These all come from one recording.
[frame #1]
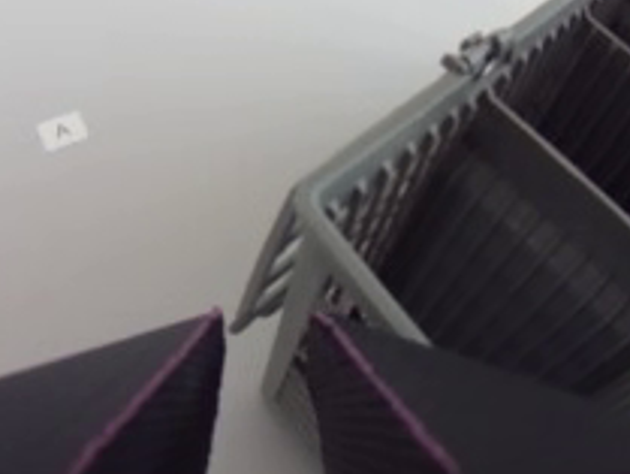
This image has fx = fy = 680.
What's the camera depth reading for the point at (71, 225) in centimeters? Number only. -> 23.5
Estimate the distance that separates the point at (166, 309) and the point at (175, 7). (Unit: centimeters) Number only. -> 14.9
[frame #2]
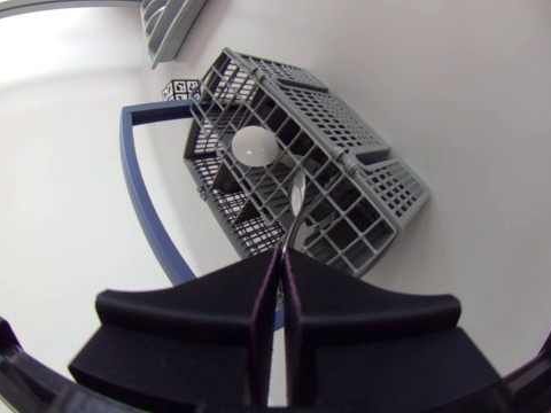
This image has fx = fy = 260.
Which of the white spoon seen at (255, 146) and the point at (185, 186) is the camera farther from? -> point at (185, 186)
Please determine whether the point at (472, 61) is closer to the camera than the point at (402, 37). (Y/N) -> Y.
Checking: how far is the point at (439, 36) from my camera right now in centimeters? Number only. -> 16.7
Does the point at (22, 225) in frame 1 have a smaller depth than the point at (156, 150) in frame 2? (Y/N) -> Y.
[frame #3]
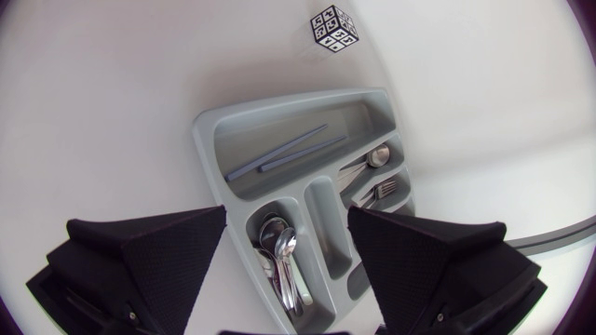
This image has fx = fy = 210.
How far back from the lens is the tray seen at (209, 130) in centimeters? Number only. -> 16.1
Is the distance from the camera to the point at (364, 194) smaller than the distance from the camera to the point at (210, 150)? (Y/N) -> N.
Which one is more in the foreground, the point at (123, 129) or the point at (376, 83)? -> point at (123, 129)
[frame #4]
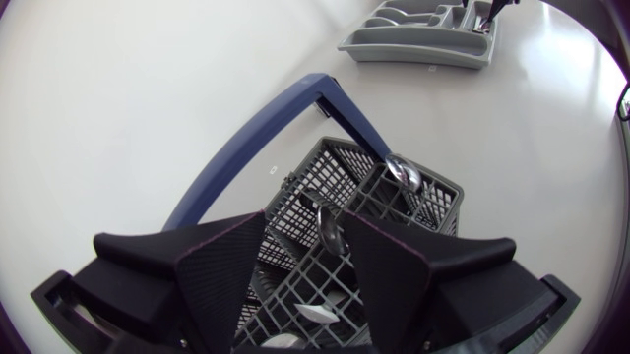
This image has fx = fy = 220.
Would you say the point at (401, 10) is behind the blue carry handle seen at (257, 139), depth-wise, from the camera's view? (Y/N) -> Y.
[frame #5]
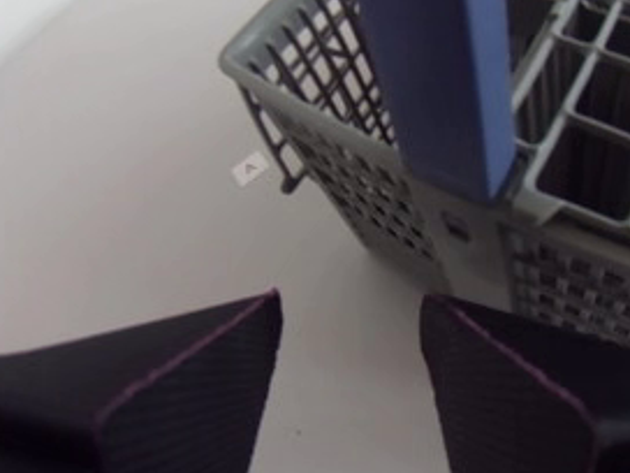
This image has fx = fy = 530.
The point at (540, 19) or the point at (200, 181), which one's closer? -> point at (540, 19)
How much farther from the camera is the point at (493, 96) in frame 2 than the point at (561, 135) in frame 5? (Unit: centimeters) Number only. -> 6.8
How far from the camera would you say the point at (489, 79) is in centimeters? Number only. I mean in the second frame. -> 14.8
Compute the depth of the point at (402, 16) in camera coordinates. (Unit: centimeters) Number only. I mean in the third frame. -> 47.2
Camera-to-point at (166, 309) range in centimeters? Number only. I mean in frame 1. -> 22.7
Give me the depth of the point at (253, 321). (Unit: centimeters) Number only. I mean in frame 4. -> 14.3
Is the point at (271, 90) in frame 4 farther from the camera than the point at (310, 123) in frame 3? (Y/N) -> Y.
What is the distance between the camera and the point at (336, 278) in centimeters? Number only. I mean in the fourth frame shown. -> 13.1
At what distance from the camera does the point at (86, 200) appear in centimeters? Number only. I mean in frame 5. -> 31.4
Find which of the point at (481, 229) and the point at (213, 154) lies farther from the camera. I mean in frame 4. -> point at (213, 154)
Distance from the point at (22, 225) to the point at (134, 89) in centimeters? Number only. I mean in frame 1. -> 7.6
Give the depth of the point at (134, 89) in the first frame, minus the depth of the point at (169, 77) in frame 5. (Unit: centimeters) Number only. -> -7.0
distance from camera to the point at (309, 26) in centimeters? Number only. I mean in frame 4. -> 73.5
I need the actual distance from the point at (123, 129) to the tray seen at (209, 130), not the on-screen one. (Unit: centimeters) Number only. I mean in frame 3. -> 8.1
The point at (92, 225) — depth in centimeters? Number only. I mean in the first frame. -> 23.7
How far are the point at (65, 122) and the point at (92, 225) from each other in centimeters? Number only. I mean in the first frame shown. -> 5.0
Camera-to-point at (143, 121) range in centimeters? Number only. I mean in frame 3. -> 15.3
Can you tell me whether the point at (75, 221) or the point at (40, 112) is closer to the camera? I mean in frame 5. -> point at (75, 221)
